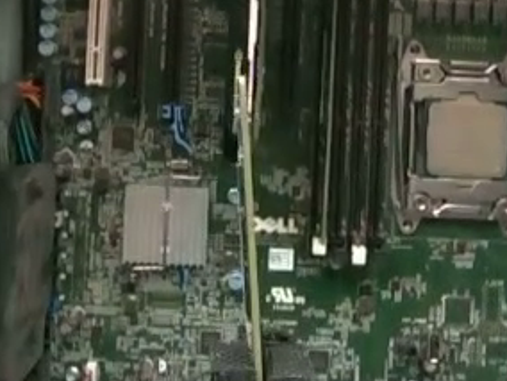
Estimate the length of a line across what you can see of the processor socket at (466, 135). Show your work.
Actual span ≈ 8.4 cm
Edge pixels: (464, 219), (469, 62)
Span in pixels = √((469 - 464)² + (219 - 62)²) = 157 px
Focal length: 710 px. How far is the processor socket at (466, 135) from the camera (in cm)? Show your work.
Distance from the camera = focal length × actual span / span in pixels = 710 × 8.4 / 157 = 38.0 cm
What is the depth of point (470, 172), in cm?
37.5
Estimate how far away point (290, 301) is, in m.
0.380
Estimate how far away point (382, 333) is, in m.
0.380
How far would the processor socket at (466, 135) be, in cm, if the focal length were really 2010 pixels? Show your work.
Distance from the camera = focal length × actual span / span in pixels = 2010 × 8.4 / 157 = 107.5 cm
